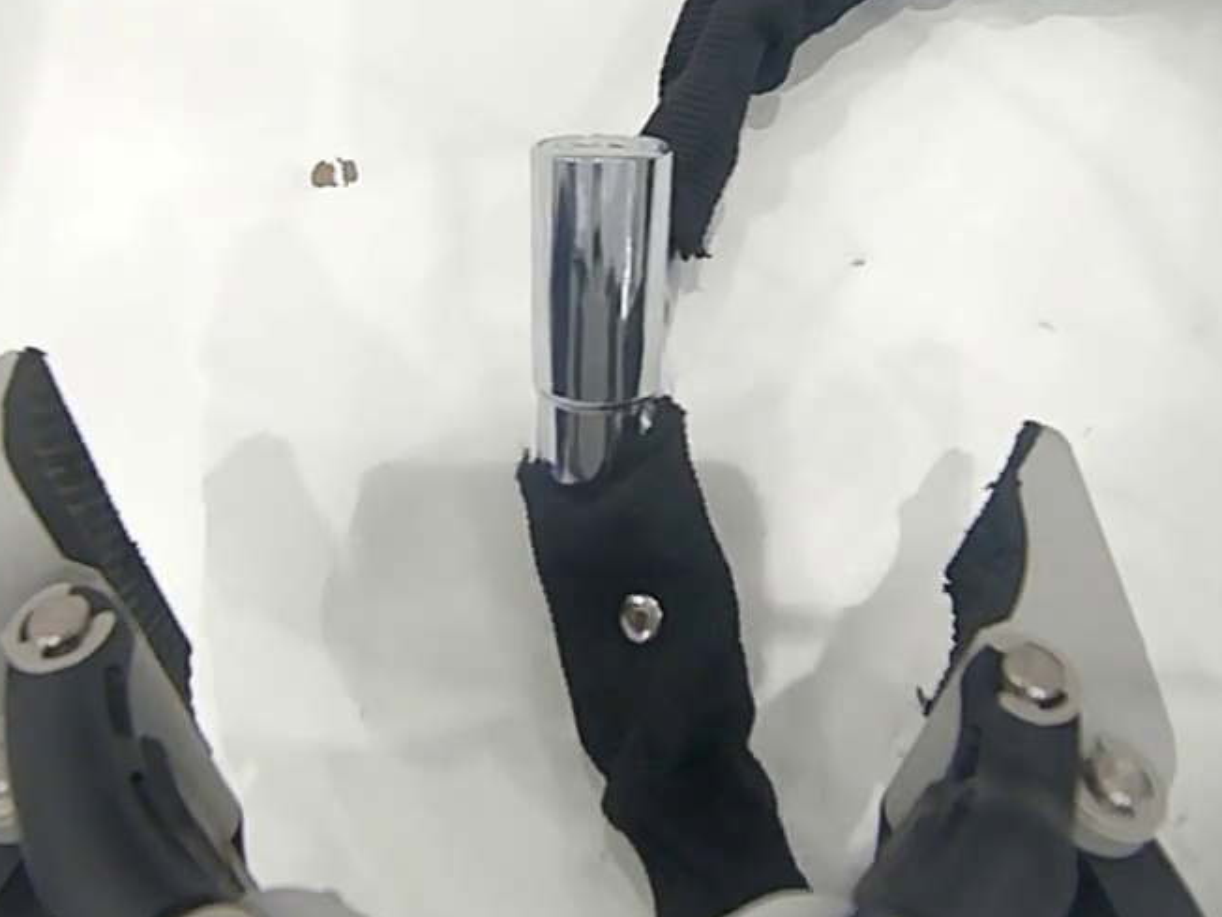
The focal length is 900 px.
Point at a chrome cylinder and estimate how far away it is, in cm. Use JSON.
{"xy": [608, 293], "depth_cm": 11.6}
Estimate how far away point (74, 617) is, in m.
0.08
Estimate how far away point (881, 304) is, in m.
0.15
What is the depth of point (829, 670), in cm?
13.8
